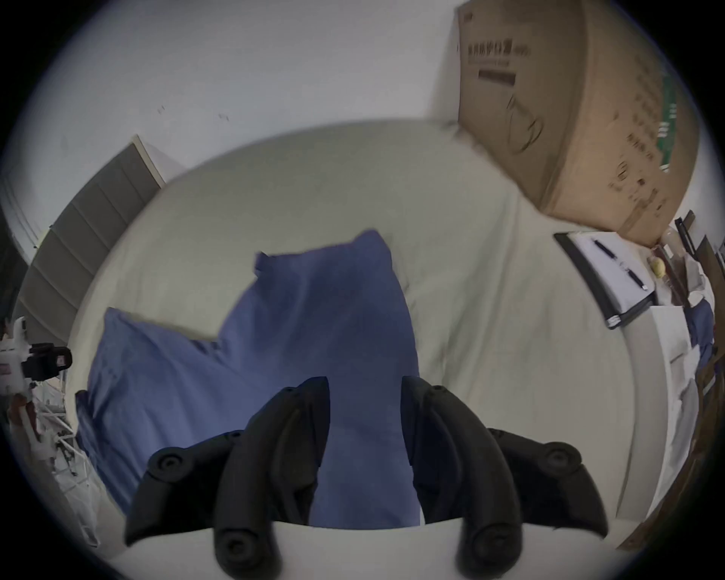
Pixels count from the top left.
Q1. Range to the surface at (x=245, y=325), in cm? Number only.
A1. 18.8

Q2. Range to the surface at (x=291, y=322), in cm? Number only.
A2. 19.3

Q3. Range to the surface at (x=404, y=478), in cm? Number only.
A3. 11.5

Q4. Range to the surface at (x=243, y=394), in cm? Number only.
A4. 16.0

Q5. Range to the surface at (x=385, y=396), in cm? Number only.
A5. 15.3

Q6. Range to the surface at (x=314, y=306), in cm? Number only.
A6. 20.1

